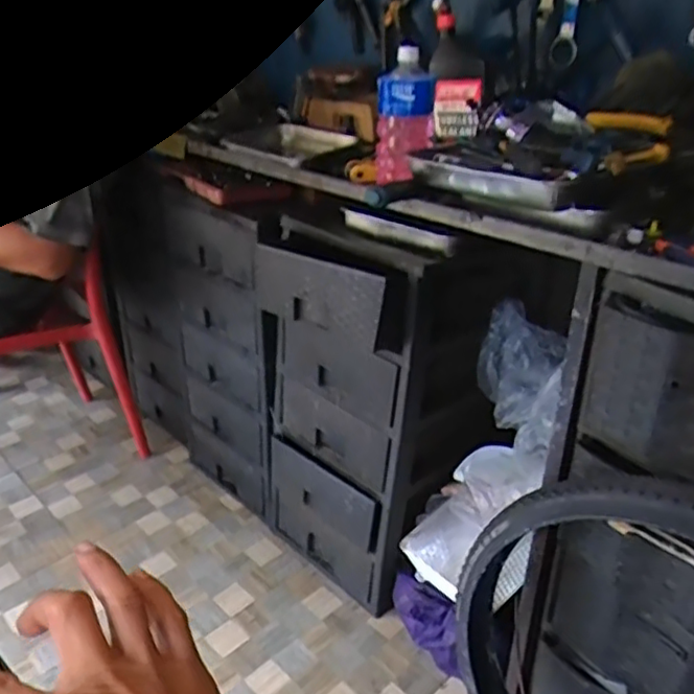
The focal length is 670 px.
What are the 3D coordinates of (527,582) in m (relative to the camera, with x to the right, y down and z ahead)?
(0.300, 0.392, 1.107)

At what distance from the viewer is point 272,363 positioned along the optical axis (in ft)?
4.60

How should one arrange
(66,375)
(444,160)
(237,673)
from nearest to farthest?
1. (444,160)
2. (237,673)
3. (66,375)

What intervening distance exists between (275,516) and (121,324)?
0.78m

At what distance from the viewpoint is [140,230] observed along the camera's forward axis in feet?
5.79

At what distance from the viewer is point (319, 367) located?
1.29 metres

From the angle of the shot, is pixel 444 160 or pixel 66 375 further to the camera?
pixel 66 375

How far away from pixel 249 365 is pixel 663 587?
90.4cm

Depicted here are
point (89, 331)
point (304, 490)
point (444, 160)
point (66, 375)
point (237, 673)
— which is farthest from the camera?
point (66, 375)

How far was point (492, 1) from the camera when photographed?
3.877 feet

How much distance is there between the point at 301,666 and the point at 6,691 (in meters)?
1.06

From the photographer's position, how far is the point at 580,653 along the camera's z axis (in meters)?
1.05

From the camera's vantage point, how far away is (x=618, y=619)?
979mm

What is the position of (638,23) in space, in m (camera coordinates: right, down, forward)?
(0.501, -0.557, 1.148)

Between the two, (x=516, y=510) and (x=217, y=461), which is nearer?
(x=516, y=510)

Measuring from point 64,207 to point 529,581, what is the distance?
113.1 centimetres

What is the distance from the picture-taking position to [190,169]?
4.868 ft

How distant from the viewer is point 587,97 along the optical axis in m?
1.13

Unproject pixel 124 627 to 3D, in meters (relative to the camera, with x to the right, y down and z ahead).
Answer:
(-0.111, 0.140, 0.332)

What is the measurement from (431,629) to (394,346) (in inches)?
21.57

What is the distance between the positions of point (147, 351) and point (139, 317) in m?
0.11

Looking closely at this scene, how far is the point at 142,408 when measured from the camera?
6.669 ft

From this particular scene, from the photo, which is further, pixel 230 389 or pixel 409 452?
pixel 230 389
